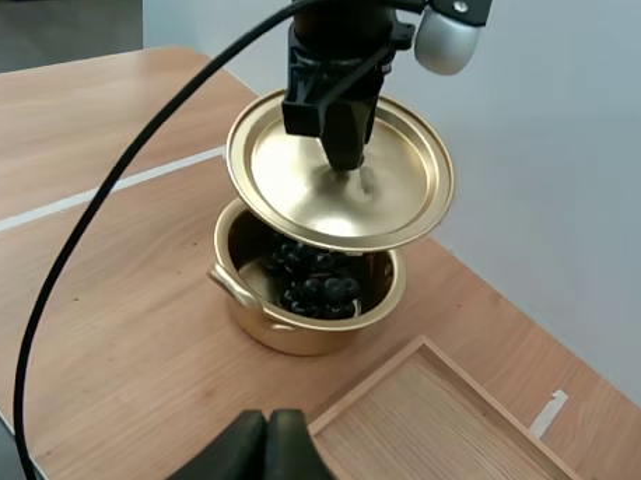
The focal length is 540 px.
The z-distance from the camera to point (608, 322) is 0.52 m.
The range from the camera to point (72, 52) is 1.91 m.
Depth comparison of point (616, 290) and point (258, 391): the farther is point (616, 290).
